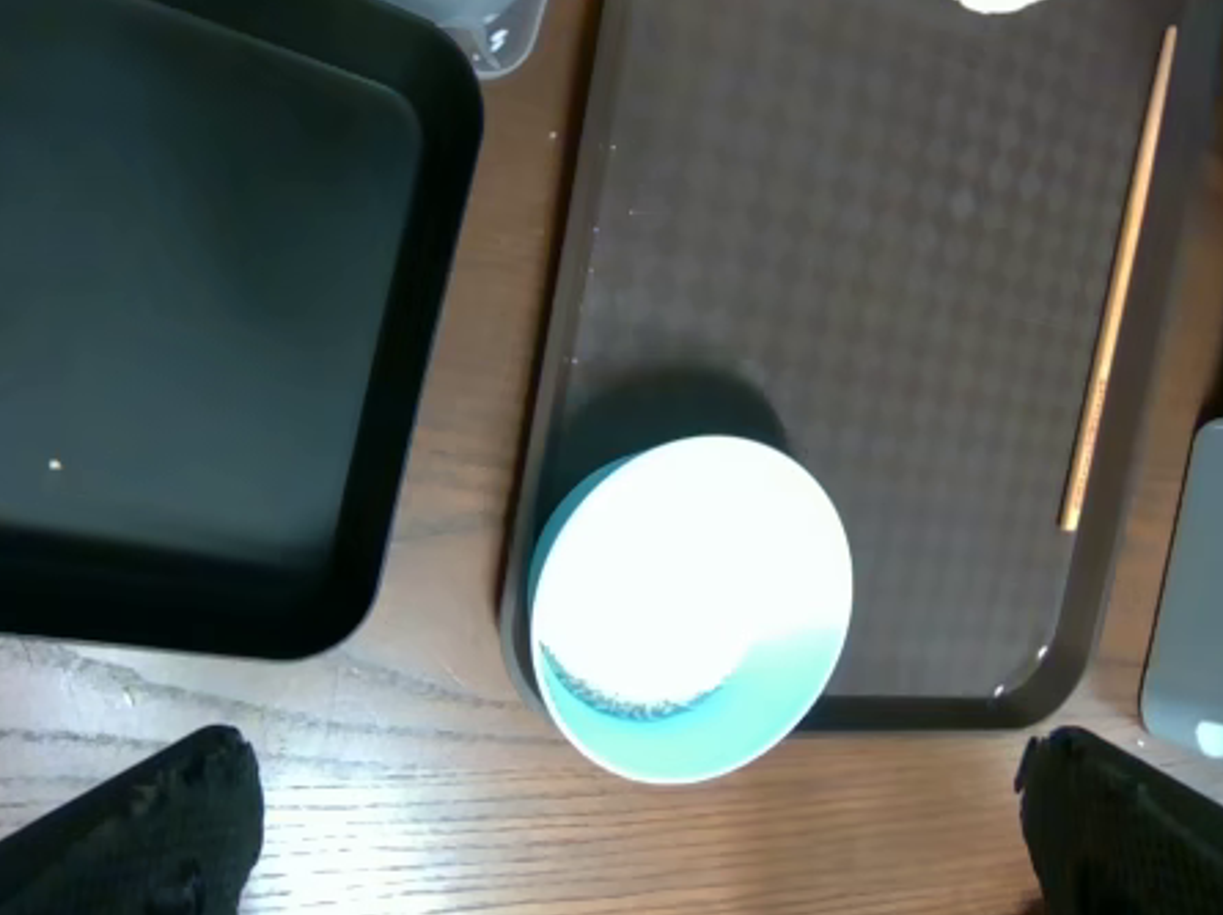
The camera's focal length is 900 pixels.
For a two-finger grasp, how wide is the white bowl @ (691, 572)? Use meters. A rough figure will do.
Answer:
Around 0.11 m.
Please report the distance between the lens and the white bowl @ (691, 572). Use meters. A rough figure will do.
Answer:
Around 0.33 m.
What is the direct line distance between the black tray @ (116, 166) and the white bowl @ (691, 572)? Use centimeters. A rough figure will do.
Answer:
Around 23 cm.
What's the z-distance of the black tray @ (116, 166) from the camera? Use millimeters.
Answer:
Around 253 mm.
